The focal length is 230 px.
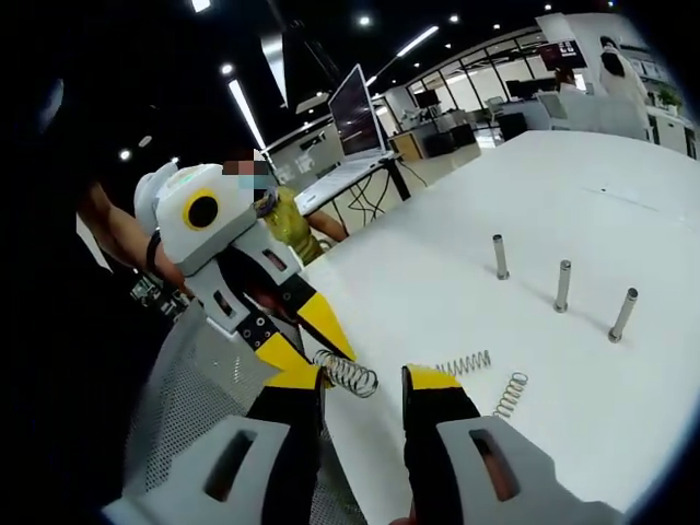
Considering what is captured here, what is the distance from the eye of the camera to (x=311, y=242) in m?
1.072

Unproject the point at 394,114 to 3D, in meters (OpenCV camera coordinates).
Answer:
(0.894, -3.987, 5.038)

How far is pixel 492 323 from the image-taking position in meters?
0.210

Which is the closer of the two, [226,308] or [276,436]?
[276,436]

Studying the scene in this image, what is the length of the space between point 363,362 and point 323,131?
621.5 centimetres

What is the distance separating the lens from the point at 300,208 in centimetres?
54.1

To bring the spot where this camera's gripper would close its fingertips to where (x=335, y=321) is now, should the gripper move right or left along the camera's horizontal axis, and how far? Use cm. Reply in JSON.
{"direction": "left", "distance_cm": 1.9}

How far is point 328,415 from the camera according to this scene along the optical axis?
0.214 metres

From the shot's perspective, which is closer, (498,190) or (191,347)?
(191,347)

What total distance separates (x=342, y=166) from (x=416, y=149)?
4.601m

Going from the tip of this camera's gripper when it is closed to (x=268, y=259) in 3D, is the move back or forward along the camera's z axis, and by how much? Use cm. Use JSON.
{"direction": "forward", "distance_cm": 3.2}

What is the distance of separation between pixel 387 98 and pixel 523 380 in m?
6.691

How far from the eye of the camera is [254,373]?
271 millimetres

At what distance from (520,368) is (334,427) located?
0.623ft

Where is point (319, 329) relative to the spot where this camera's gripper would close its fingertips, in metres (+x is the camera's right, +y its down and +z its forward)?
(-0.028, -0.024, 0.009)

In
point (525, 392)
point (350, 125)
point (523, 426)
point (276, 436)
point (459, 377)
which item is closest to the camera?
point (276, 436)

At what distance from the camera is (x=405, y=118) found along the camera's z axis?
15.259ft

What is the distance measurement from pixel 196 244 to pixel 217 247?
20mm

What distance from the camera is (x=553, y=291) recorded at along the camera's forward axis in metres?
0.189

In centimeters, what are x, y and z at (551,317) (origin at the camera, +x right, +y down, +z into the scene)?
(19.3, 5.0, 17.0)

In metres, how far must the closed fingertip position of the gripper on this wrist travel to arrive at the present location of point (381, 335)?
0.158

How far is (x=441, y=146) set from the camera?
4.281 meters

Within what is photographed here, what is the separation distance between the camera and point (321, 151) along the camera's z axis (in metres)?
5.380

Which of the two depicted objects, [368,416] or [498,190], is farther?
[498,190]

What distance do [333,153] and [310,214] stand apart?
5.674 m

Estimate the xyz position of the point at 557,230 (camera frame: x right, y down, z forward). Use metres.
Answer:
(0.292, -0.055, 0.247)

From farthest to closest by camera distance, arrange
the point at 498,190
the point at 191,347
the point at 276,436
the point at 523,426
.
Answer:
the point at 498,190 → the point at 191,347 → the point at 523,426 → the point at 276,436
